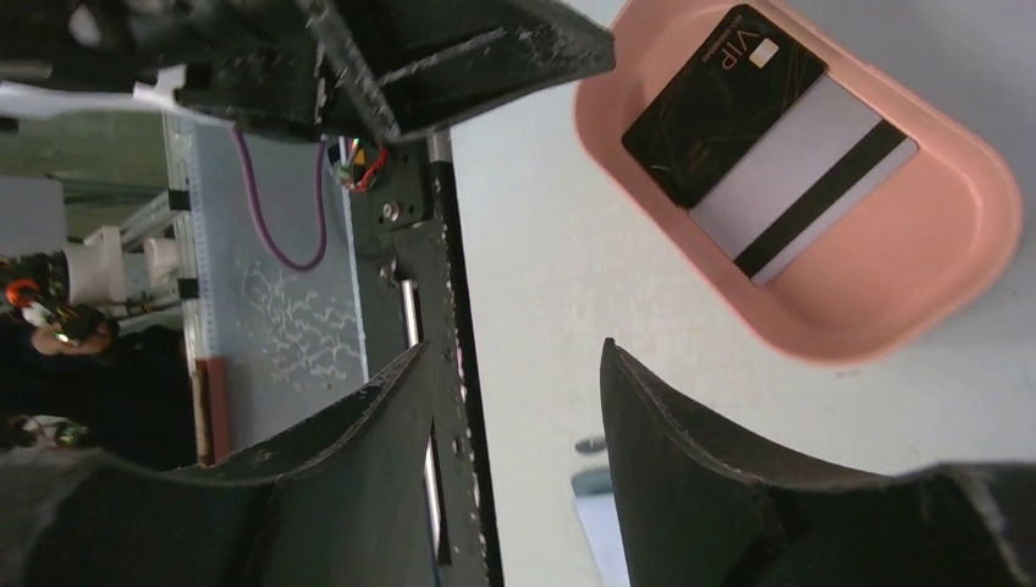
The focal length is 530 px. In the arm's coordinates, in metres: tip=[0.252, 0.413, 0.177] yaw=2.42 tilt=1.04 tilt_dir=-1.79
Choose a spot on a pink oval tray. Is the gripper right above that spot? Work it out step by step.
Pink oval tray: at (915, 251)
Going straight down, the gripper lands at: (714, 317)
Offset right in the picture ≈ 0.086 m
Offset up in the picture ≈ 0.032 m
Picture right, in the arm's axes = (cos(yaw), sin(yaw)) = (cos(2.42), sin(2.42)) = (-0.751, 0.661)
Picture up, in the arm's axes = (-sin(yaw), cos(yaw)) = (-0.661, -0.751)
Move = offset right * picture right + offset up * picture up = 0.086 * (-0.751, 0.661) + 0.032 * (-0.661, -0.751) = (-0.086, 0.033) m
Goal = tip + move = (0.252, 0.413) + (-0.086, 0.033) = (0.166, 0.446) m
Distance to move = sqrt((-0.086)^2 + 0.033^2) = 0.092 m
Lined up (within 0.02 m)? 0.092 >= 0.02, so no
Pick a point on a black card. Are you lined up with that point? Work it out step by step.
Black card: at (749, 72)
Going straight down, the gripper lands at: (714, 317)
Offset right in the picture ≈ 0.018 m
Offset up in the picture ≈ 0.121 m
Picture right, in the arm's axes = (cos(yaw), sin(yaw)) = (cos(2.42), sin(2.42)) = (-0.751, 0.661)
Picture up, in the arm's axes = (-sin(yaw), cos(yaw)) = (-0.661, -0.751)
Move = offset right * picture right + offset up * picture up = 0.018 * (-0.751, 0.661) + 0.121 * (-0.661, -0.751) = (-0.093, -0.079) m
Goal = tip + move = (0.252, 0.413) + (-0.093, -0.079) = (0.159, 0.334) m
Distance to move = sqrt((-0.093)^2 + (-0.079)^2) = 0.122 m
Lined up (within 0.02 m)? 0.122 >= 0.02, so no
